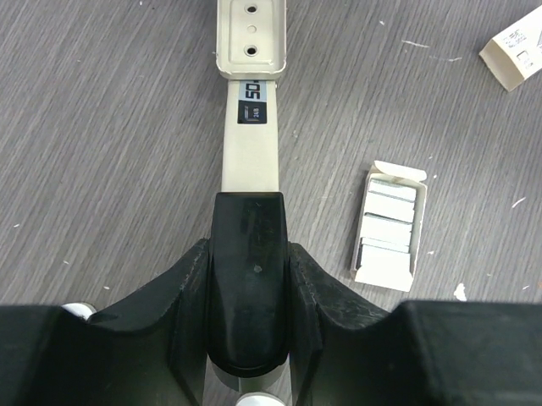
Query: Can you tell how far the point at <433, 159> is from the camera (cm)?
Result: About 22.1 cm
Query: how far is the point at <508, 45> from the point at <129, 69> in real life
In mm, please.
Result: About 224 mm
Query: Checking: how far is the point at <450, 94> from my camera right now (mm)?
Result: About 229 mm
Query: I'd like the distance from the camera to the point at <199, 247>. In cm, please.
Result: About 13.0 cm
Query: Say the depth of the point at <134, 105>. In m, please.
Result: About 0.215 m
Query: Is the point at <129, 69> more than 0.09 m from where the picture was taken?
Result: Yep
